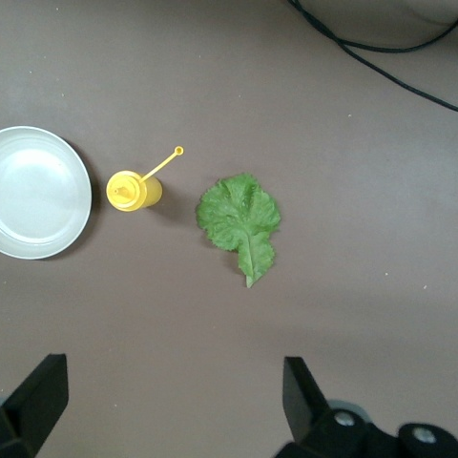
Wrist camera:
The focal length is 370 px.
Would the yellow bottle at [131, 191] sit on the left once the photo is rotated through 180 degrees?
no

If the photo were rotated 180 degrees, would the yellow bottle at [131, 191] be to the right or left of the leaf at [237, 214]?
right

